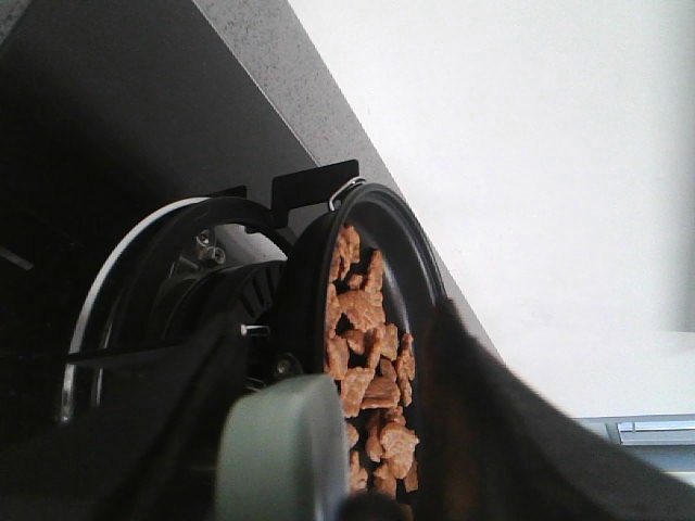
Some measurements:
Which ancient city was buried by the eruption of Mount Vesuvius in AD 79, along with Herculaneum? Pompeii
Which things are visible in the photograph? A black pan, brown food pieces, a stove burner, a white wall and blurred gripper parts
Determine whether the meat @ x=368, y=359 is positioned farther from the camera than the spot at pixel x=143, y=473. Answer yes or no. yes
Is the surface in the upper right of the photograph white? Yes, it is white
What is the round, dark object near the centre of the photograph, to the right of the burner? A black pan
